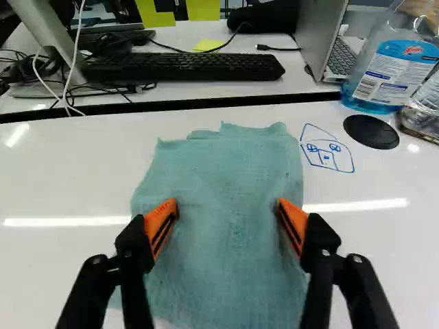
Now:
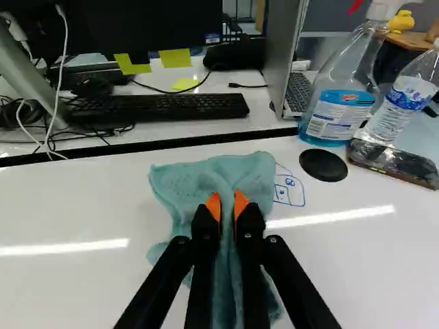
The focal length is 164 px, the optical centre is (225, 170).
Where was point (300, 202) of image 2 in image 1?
[349, 168]
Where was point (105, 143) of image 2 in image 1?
[127, 100]
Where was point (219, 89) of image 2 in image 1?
[247, 51]
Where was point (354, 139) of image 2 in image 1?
[405, 106]
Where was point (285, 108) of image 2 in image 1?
[325, 70]
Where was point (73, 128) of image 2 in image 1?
[92, 83]
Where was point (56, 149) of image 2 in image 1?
[75, 104]
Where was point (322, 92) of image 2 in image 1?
[381, 43]
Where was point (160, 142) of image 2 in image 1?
[186, 102]
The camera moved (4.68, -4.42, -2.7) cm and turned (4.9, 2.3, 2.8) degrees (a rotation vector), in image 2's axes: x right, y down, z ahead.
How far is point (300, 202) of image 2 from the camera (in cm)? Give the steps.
Match in image 1: (349, 168)
Lens distortion: small
With the camera's turn undone = (349, 168) rotated by (-4.9, -2.3, -2.8) degrees = (339, 176)
Parallax in x = 339 - 300 = 39 px
Pixels from centre = 339 - 225 = 114 px
Depth = (focal length * move right - pixels from centre * move ahead) / parallax = (164 * 4.68 - 114 * (-2.7)) / 39 = (767.52 - (-307.8)) / 39 = 1075.32 / 39 = 27.6 cm
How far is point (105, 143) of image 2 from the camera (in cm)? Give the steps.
Match in image 1: (127, 100)
Lens distortion: small
With the camera's turn undone = (127, 100) rotated by (-4.9, -2.3, -2.8) degrees = (118, 119)
Parallax in y = 119 - 143 = -24 px
Pixels from centre = 119 - 170 = -51 px
Depth = (focal length * move down - pixels from centre * move ahead) / parallax = (164 * (-4.42) - (-51) * (-2.7)) / (-24) = (-724.88 - 137.7) / (-24) = -862.58 / (-24) = 35.9 cm
